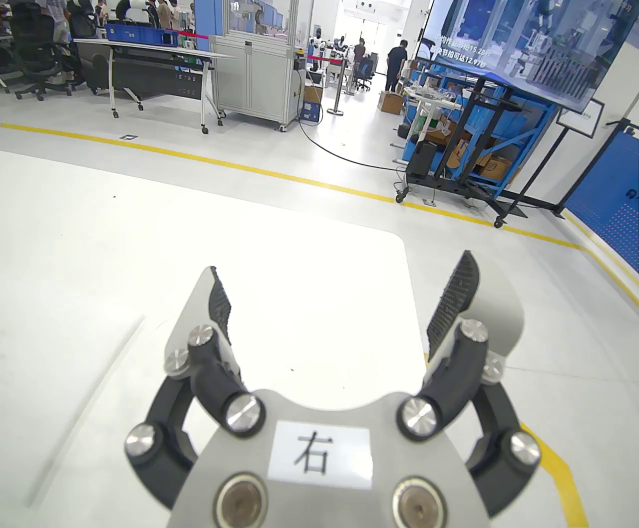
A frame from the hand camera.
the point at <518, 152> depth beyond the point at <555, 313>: 0.97 m
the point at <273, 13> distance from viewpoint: 2.29 m
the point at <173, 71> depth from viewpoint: 2.12 m
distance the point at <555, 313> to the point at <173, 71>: 3.47 m
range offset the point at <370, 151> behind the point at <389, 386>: 2.56 m
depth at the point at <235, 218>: 0.47 m
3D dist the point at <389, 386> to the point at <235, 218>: 0.38 m
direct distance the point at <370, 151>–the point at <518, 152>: 1.50 m
